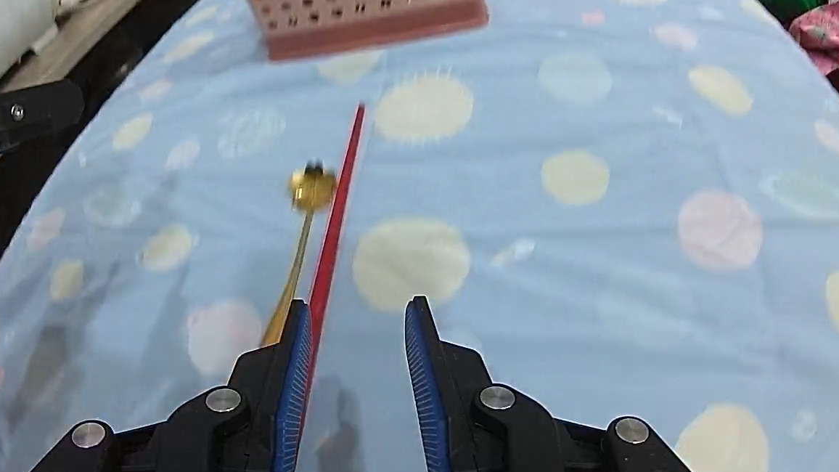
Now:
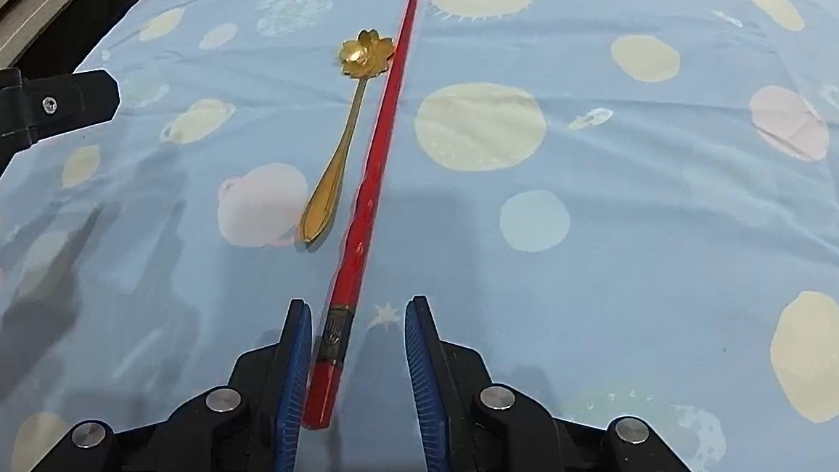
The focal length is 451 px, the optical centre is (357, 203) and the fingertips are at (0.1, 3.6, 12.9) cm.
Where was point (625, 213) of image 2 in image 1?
[535, 347]
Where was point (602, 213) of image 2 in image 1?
[514, 349]
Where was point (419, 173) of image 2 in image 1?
[355, 313]
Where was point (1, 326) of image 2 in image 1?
[8, 423]
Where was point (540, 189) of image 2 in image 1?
[460, 328]
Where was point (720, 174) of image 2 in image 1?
[636, 299]
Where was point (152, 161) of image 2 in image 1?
[129, 285]
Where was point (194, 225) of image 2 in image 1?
[167, 353]
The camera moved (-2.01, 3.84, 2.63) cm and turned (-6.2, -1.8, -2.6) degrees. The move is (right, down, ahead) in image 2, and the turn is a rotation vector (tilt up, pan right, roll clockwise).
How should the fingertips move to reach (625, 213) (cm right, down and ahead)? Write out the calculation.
Same point in image 1: (535, 347)
Lens distortion: too large to triangulate
Depth by eye ~ 13.5 cm
Right of the camera ~ 9.2 cm
Down from the camera ~ 0.3 cm
From the fingertips = (right, down, depth) - fingertips = (9.2, 0.3, 13.5) - (0.1, 3.6, 12.9) = (9.1, -3.3, 0.6) cm
Would the fingertips close on that exact spot? no
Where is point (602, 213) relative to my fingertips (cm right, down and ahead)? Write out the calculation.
Same point in image 1: (514, 349)
Lens distortion: too large to triangulate
Depth by eye ~ 13.8 cm
Right of the camera ~ 8.4 cm
Down from the camera ~ 0.3 cm
From the fingertips = (right, down, depth) - fingertips = (8.4, 0.3, 13.8) - (0.1, 3.6, 12.9) = (8.3, -3.3, 0.9) cm
Would the fingertips close on that exact spot? no
